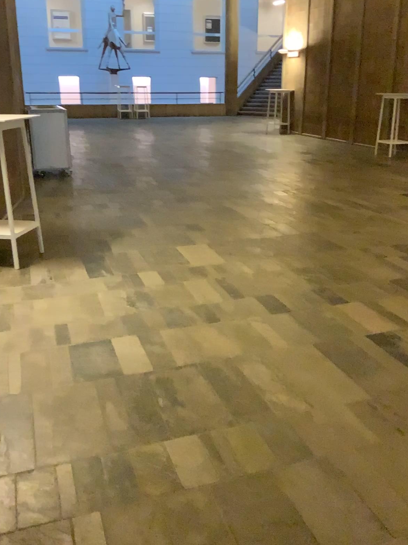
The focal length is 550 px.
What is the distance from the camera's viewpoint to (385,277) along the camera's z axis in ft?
14.0

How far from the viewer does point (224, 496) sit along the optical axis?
209 cm

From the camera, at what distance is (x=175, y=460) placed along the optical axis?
7.46 feet

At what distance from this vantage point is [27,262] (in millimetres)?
4573

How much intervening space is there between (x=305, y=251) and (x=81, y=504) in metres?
3.22

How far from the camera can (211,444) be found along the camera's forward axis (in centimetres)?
237

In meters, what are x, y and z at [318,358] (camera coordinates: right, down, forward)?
(0.63, 0.48, 3.07)

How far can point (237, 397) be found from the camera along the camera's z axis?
271 centimetres

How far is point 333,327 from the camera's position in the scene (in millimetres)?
3444

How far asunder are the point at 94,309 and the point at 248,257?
152 centimetres

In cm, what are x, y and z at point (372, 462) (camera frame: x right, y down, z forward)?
(68, 77, 226)

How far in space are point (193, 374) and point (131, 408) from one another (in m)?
0.42

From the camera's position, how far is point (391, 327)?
11.3ft

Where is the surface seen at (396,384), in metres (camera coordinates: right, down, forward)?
(0.98, 0.57, 2.81)

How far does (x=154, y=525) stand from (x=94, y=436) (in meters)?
0.57

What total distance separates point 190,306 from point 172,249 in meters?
1.20

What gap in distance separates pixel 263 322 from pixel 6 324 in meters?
1.62

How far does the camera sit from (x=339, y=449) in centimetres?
233
